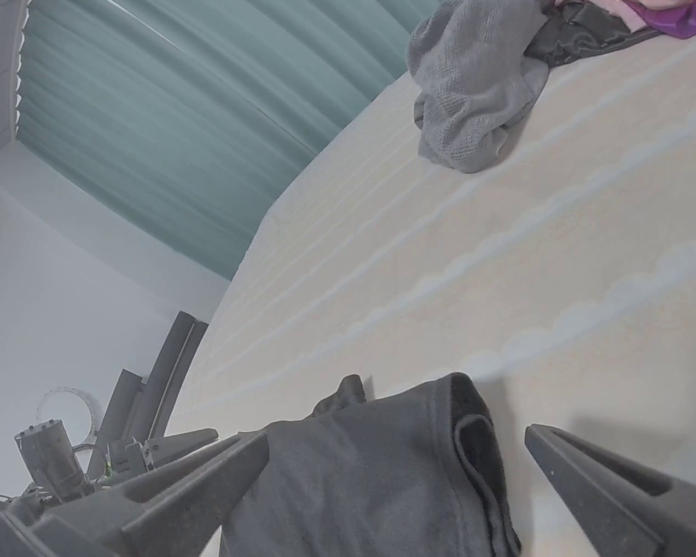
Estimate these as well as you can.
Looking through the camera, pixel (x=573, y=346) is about 10 cm away.
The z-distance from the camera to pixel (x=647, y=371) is 7 cm.
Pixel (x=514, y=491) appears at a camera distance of 9 cm.
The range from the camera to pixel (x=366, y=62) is 117 cm.
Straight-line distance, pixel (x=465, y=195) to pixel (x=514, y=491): 22 cm.
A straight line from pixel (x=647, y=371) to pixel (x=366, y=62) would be 153 cm long.
